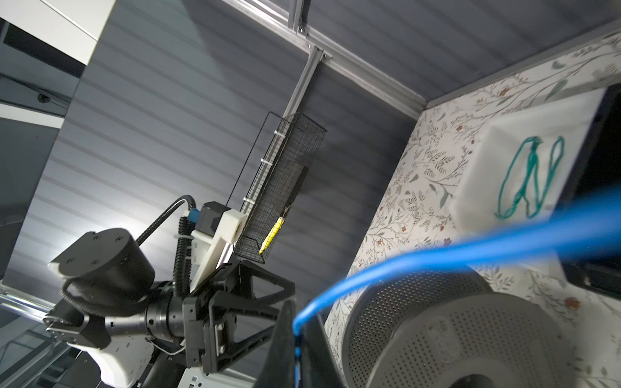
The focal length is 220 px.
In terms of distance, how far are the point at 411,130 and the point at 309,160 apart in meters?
0.368

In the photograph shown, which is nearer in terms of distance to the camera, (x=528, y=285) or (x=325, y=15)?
(x=528, y=285)

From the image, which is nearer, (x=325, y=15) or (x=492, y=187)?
(x=492, y=187)

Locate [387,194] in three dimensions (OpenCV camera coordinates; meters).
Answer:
(0.269, 0.016, 0.663)

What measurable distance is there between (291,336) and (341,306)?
0.650m

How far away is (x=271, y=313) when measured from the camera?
218 mm

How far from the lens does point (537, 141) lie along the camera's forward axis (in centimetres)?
25.4

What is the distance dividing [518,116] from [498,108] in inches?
6.61

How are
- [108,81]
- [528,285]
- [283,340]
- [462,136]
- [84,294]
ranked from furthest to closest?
[108,81], [462,136], [528,285], [84,294], [283,340]

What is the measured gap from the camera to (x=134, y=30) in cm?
61.9

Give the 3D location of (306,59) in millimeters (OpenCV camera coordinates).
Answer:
(23, -381, 678)

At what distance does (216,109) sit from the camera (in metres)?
0.660

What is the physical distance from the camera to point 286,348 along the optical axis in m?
0.066

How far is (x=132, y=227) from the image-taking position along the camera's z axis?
659 millimetres

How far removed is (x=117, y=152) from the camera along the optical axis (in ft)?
2.089

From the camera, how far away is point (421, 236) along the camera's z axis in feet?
1.538

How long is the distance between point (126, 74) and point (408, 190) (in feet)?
2.778

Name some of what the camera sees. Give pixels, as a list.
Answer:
- bright-blue wire [437,259]
